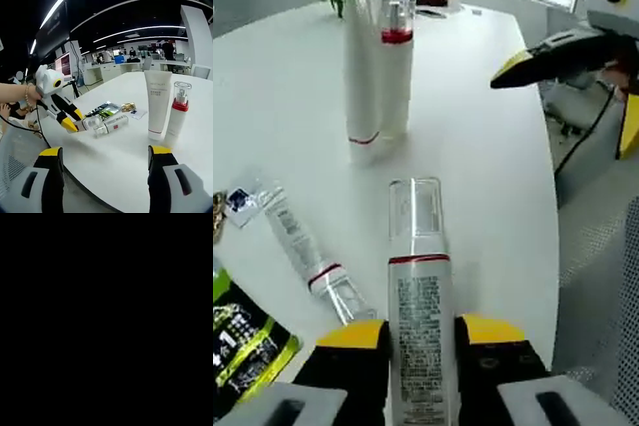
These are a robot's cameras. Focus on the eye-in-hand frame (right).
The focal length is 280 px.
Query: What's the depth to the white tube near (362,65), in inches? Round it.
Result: 8 in
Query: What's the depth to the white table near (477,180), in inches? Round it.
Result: 12 in
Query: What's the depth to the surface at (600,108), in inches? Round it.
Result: 57 in
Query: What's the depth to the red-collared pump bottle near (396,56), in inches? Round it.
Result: 9 in
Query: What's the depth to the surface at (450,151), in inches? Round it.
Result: 13 in
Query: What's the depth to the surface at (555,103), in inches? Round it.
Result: 56 in
